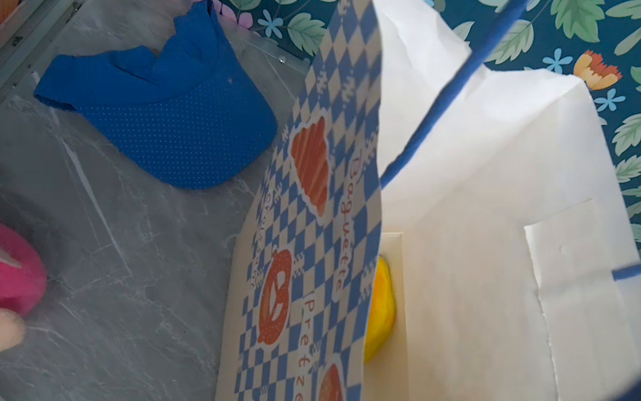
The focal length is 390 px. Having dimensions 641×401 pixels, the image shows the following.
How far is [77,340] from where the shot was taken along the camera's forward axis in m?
0.319

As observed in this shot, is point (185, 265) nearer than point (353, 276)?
No

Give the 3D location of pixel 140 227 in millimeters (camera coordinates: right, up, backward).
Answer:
(-161, -27, -378)

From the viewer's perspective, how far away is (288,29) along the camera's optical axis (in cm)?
54.5

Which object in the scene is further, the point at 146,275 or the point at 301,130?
the point at 146,275

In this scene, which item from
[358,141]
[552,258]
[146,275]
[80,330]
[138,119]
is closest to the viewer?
[358,141]

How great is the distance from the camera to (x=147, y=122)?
0.402 m

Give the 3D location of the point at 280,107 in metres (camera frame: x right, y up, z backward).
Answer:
(-0.045, 0.099, -0.492)

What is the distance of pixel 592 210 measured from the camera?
178mm

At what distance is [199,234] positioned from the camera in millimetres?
391

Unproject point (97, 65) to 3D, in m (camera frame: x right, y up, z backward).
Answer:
(-0.197, 0.109, -0.399)

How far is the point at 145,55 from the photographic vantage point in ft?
1.390

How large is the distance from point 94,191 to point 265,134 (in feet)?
0.553

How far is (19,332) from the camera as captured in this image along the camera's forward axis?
10.49 inches

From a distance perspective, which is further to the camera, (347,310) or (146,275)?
(146,275)

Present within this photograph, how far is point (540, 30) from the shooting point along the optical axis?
0.450 meters

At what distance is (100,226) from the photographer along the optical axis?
368mm

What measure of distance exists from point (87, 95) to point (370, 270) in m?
0.381

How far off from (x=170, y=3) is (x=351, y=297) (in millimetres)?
515

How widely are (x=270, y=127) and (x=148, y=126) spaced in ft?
0.394

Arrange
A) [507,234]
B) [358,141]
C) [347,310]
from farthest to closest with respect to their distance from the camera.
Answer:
[507,234], [358,141], [347,310]

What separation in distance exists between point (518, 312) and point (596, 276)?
0.047 m

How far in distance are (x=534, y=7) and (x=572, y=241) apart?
0.356 metres
